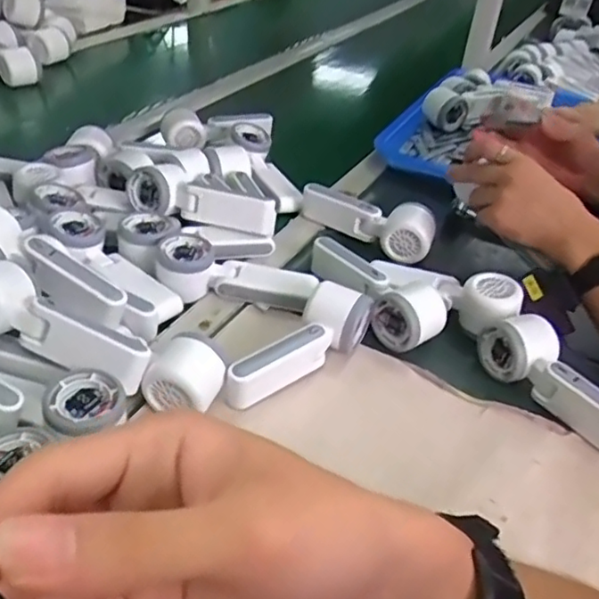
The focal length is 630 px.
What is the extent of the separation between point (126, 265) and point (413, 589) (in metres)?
0.496

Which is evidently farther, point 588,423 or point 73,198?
point 73,198

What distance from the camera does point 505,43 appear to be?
4.603ft

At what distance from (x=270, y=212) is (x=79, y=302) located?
0.234 m

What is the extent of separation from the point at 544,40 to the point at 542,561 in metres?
1.264

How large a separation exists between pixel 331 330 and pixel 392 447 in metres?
0.117

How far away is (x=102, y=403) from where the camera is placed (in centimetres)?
46.9

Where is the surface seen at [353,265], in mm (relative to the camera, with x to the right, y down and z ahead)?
(56, -36, 657)

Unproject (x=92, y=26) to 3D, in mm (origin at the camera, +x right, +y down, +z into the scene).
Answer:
(-430, -567, 1306)

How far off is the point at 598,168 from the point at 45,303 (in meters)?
0.660

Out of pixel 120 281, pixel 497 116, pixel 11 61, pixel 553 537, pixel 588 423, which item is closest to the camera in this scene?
pixel 553 537

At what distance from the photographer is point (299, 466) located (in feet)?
0.664

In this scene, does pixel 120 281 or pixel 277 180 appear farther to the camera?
pixel 277 180

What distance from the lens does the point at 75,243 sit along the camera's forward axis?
0.636m

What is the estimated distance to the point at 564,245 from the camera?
2.104 feet

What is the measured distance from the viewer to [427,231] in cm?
70.1

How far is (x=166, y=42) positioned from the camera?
1522 mm

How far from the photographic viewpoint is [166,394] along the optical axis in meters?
0.505

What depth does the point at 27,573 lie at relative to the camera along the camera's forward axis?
14.4 centimetres

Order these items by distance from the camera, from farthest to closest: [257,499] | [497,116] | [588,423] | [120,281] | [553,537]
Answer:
[497,116] > [120,281] > [588,423] > [553,537] > [257,499]

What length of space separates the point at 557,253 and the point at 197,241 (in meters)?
0.370

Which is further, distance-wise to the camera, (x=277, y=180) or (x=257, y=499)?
(x=277, y=180)

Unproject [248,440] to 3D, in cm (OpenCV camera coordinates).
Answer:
(-1.6, 4.5, 20.2)
